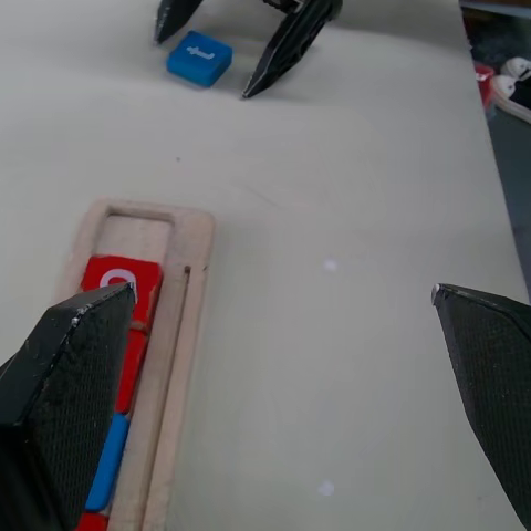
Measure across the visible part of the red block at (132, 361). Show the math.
Real size ≈ 3.1 cm
Opposite edges: (123, 413), (138, 332)
Apparent size = √((138 − 123)² + (413 − 332)²) = 82 px
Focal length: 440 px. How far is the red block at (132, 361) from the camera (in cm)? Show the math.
Distance = focal length × real size / apparent size = 440 × 3.1 / 82 = 16.6 cm
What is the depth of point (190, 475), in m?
0.156
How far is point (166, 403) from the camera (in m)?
0.165
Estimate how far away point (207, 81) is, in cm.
25.4
